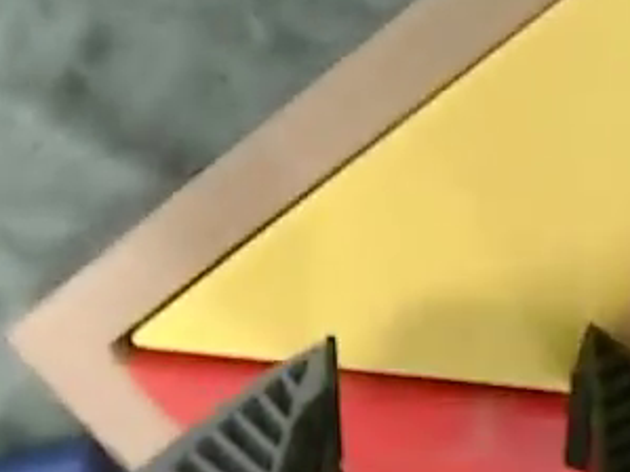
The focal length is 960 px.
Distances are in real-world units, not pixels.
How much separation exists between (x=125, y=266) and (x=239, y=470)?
35 mm

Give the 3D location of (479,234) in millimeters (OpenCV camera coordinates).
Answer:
(20, 0, 116)

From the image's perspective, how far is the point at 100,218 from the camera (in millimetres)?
130

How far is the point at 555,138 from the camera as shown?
11.2 centimetres

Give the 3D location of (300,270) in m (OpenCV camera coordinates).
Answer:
(-0.002, 0.004, 0.119)

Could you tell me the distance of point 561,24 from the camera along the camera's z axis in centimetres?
10.8

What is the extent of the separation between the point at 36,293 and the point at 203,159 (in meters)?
0.029

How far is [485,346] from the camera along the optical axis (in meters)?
0.120

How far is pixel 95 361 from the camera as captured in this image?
0.416ft

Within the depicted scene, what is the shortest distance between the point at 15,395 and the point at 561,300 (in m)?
0.074

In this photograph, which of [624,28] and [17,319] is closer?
[624,28]

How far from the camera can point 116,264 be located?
123mm

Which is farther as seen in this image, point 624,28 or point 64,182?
point 64,182

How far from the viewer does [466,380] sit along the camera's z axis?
0.122 metres

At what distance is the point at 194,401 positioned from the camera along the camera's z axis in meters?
0.127

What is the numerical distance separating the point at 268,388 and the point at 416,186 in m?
0.030

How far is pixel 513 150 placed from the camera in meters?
0.113

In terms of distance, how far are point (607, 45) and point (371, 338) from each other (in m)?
0.046

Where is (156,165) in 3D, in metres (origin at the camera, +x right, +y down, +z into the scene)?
(-0.020, -0.009, 0.127)
